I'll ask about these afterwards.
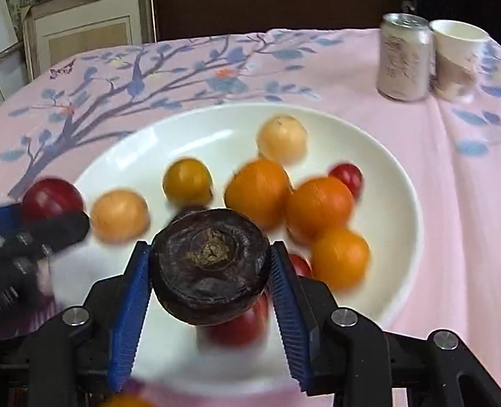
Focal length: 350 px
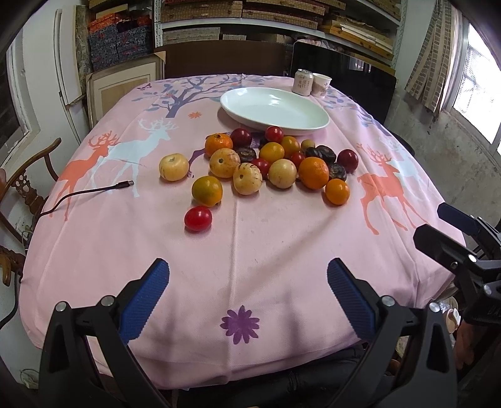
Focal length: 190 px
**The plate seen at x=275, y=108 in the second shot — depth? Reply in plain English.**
The distance from the camera to the plate seen at x=275, y=108 in the second shot comes out to 444 millimetres.

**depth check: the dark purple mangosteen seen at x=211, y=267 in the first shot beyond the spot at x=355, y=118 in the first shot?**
No

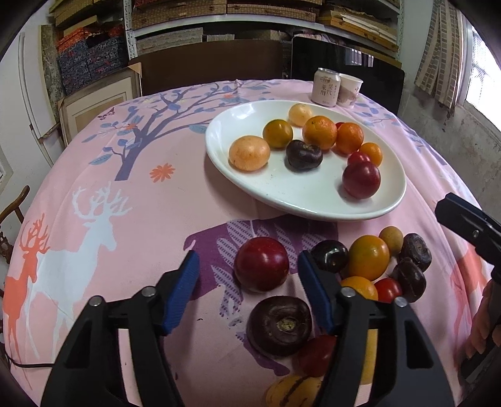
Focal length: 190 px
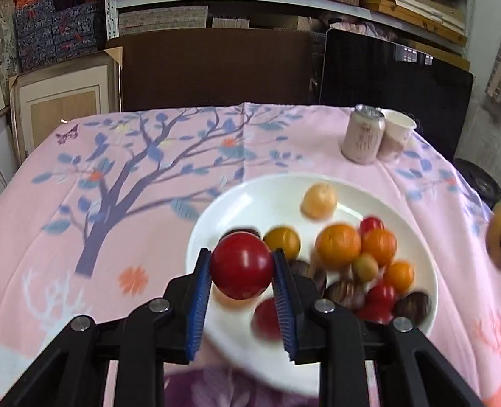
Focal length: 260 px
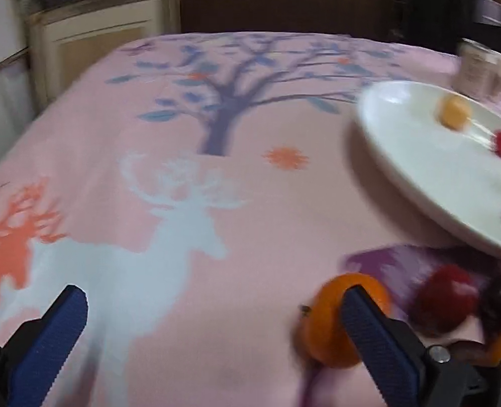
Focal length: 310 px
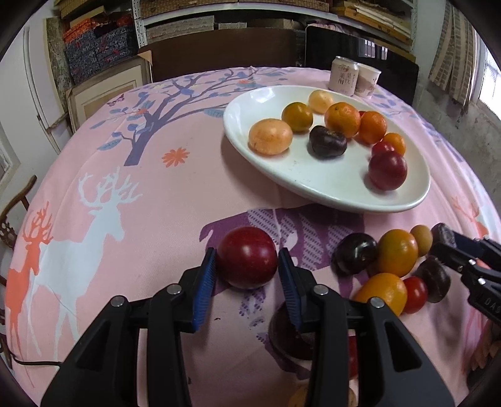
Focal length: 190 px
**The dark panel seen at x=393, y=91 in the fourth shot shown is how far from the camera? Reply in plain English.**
Relative to the camera, the dark panel seen at x=393, y=91 in the fourth shot shown sits at a depth of 1003 millimetres.

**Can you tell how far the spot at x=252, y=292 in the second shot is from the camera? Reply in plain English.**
From the lens, the spot at x=252, y=292 in the second shot is about 171 millimetres away.

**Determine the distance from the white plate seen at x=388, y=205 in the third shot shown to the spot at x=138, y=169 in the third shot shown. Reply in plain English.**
The actual distance between the white plate seen at x=388, y=205 in the third shot shown and the spot at x=138, y=169 in the third shot shown is close to 289 millimetres.

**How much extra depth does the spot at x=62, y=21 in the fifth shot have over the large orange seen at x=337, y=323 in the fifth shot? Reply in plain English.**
How much farther the spot at x=62, y=21 in the fifth shot is than the large orange seen at x=337, y=323 in the fifth shot from the camera: 789 millimetres.

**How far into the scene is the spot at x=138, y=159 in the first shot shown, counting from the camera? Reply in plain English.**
The distance between the lens and the spot at x=138, y=159 in the first shot shown is 297 millimetres.

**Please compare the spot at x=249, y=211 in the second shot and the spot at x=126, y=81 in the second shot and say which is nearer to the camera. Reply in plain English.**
Comparing the spot at x=249, y=211 in the second shot and the spot at x=126, y=81 in the second shot, the smaller distance from the camera belongs to the spot at x=249, y=211 in the second shot.

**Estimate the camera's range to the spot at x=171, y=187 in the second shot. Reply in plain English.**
The distance from the camera to the spot at x=171, y=187 in the second shot comes out to 255 millimetres.

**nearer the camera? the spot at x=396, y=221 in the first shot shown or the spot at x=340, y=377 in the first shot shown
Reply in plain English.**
Between the spot at x=396, y=221 in the first shot shown and the spot at x=340, y=377 in the first shot shown, the lens is nearest to the spot at x=340, y=377 in the first shot shown.

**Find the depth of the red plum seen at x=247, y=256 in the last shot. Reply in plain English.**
The camera depth at the red plum seen at x=247, y=256 in the last shot is 100 millimetres.

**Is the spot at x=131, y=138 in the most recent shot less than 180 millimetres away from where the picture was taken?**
No

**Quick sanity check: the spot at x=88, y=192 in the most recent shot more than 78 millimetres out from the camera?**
Yes

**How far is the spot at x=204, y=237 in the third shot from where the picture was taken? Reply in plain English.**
Relative to the camera, the spot at x=204, y=237 in the third shot sits at a depth of 162 millimetres.

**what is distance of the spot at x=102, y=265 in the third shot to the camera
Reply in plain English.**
The depth of the spot at x=102, y=265 in the third shot is 134 millimetres.

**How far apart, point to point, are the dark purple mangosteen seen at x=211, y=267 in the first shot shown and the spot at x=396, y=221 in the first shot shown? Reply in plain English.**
Measured point to point, the dark purple mangosteen seen at x=211, y=267 in the first shot shown and the spot at x=396, y=221 in the first shot shown are 155 millimetres apart.

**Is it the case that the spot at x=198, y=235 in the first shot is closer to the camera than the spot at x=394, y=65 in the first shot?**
Yes

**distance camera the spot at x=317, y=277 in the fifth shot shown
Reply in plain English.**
Seen from the camera, the spot at x=317, y=277 in the fifth shot shown lies at a depth of 176 millimetres.

